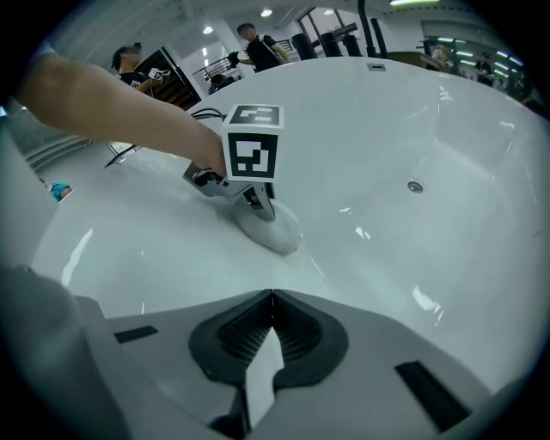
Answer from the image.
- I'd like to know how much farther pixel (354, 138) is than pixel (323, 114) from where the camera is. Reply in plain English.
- Pixel (354, 138) is farther by 5.1 centimeters.
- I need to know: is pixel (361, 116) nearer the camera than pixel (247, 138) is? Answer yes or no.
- no
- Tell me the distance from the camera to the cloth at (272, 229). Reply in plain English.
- 27.8 centimeters, roughly.
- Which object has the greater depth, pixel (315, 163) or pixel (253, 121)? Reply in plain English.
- Pixel (315, 163), by depth.
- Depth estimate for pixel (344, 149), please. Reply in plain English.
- Roughly 31.9 centimeters.
